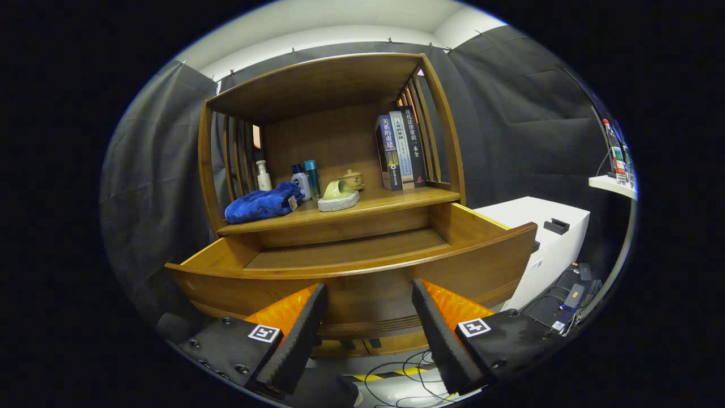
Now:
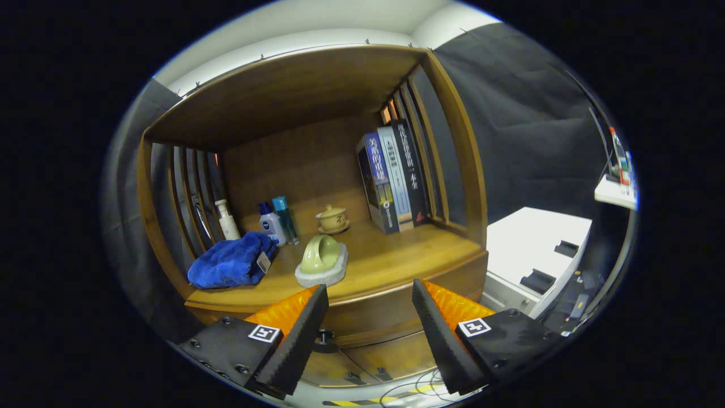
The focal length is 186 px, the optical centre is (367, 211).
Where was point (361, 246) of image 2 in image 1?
[371, 196]
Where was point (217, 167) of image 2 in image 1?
[259, 137]
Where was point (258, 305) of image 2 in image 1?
[284, 225]
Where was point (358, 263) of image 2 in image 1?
[367, 201]
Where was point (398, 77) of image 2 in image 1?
[406, 74]
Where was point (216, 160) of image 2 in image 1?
[259, 132]
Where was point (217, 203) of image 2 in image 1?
[258, 162]
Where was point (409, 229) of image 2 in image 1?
[411, 188]
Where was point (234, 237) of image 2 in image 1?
[268, 189]
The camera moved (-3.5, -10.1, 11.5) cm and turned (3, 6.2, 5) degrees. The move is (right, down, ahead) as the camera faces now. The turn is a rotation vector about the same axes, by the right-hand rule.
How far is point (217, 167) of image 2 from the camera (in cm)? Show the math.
Match in image 1: (259, 137)
Lens distortion: too large to triangulate
Depth ≈ 43.0 cm
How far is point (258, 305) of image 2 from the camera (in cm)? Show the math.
Match in image 1: (284, 225)
Lens distortion: too large to triangulate
Depth ≈ 20.4 cm
